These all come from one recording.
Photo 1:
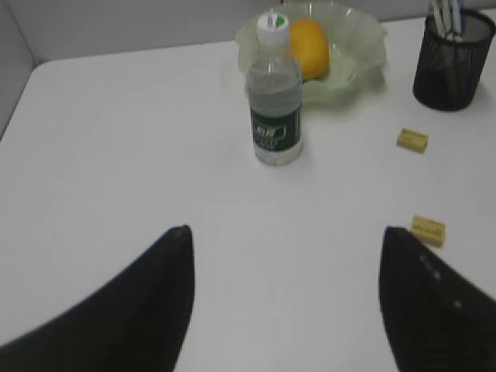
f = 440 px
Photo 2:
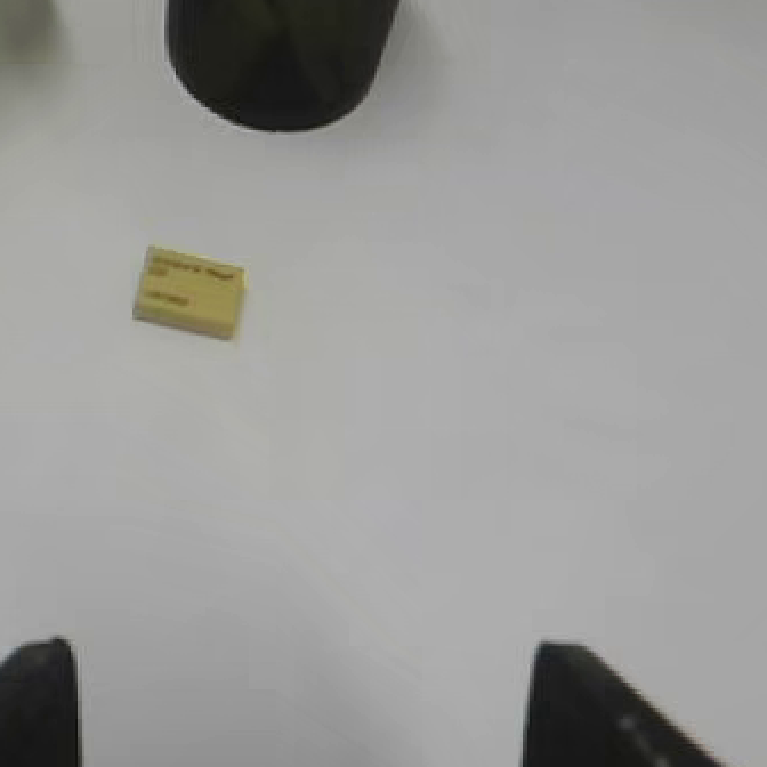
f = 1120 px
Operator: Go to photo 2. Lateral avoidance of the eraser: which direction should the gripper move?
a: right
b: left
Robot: a
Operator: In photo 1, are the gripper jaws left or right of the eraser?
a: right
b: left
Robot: b
